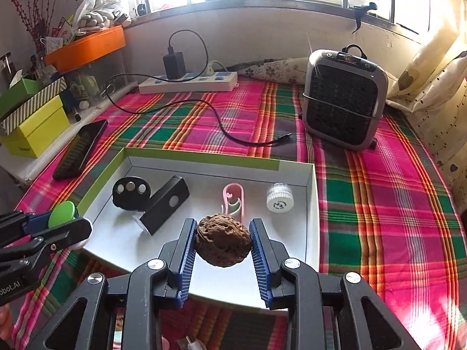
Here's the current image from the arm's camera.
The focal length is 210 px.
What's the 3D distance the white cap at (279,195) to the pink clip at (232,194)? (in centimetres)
Roughly 4.8cm.
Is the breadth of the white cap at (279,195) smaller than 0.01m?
No.
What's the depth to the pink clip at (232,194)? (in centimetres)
It's roughly 21.0cm from the lens.
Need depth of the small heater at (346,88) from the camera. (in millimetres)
That's 211mm.
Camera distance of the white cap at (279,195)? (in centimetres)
The white cap at (279,195) sits about 18.6cm away.
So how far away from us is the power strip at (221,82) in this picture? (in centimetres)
Around 42.6cm.
